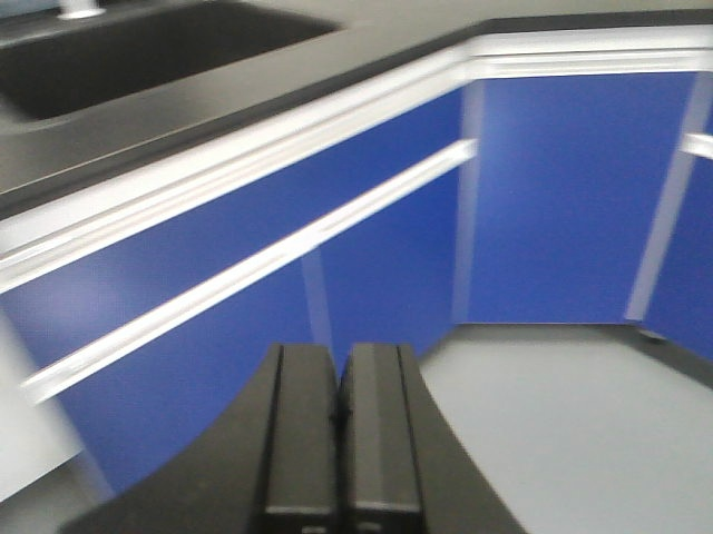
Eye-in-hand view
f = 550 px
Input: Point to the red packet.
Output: No red packet in this image
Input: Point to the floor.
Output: <557, 413>
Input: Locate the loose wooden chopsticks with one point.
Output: No loose wooden chopsticks in view
